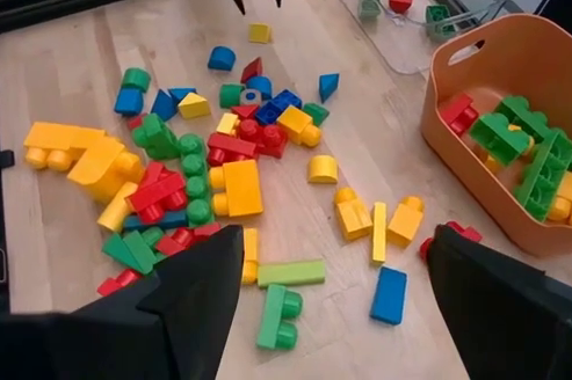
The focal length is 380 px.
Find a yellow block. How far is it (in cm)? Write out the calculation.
Location: (408, 212)
Endpoints: (395, 244), (416, 197)
Size in the image = √((416 - 395)² + (244 - 197)²) = 51 px
Physical size ≈ 6.1 cm
Depth = focal length × physical size / size in the image = 380 × 6.1 / 51 = 45.5 cm
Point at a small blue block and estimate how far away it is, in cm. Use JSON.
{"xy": [223, 57], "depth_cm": 57.2}
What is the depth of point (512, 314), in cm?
6.9
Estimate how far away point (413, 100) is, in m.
0.553
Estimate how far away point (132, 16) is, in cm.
64.6
